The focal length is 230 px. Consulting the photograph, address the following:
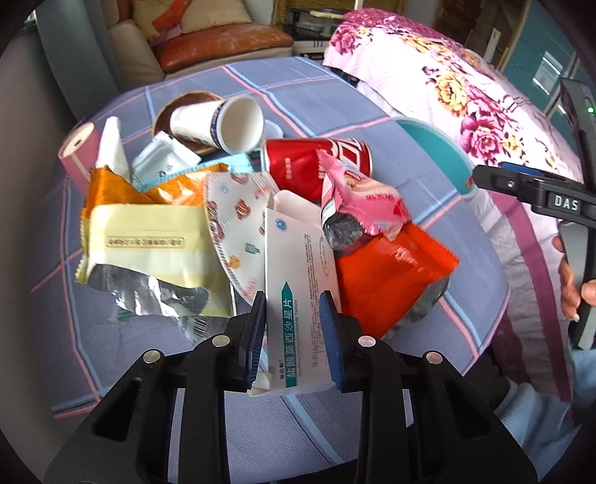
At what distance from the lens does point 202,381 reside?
5.5 centimetres

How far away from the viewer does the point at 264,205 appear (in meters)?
0.16

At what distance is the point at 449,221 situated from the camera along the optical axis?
0.23 metres

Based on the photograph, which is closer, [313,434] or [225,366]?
[225,366]

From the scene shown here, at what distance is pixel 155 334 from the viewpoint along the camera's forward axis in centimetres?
15.4

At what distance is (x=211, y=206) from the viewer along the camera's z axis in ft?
0.41

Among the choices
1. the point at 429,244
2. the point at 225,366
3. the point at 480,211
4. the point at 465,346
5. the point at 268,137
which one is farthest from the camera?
the point at 480,211

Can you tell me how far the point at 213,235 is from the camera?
0.12 m

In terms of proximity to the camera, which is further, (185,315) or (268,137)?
(268,137)

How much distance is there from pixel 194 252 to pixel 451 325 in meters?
0.23

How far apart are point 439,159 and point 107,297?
66.5 cm

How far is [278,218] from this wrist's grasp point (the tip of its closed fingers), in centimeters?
5.1

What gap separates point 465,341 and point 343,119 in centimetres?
31.8

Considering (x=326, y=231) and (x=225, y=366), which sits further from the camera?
(x=326, y=231)

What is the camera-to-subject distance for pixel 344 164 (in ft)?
0.52

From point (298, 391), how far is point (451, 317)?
0.17 m

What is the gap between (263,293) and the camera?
0.11 m

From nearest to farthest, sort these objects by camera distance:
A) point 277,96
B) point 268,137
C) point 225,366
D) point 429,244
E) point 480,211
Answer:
point 225,366, point 429,244, point 268,137, point 277,96, point 480,211

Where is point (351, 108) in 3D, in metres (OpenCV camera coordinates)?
(0.093, -0.207, 0.304)

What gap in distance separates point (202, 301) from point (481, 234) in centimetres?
32.3

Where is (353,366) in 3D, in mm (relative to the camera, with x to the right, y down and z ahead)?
(21, 42, 67)

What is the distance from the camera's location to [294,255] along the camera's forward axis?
0.13 meters

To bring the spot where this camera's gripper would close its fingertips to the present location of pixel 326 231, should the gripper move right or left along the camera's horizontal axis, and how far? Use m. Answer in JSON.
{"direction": "right", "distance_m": 0.022}

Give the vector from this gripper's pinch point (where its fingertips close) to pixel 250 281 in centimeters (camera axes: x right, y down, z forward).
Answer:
(-2.4, -1.1, 0.4)

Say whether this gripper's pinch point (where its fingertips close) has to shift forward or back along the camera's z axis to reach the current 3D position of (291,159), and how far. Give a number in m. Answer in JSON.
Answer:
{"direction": "forward", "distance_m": 0.043}

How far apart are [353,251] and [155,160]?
198 millimetres

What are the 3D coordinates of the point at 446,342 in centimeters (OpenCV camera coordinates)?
(14.7, 9.5, 16.5)
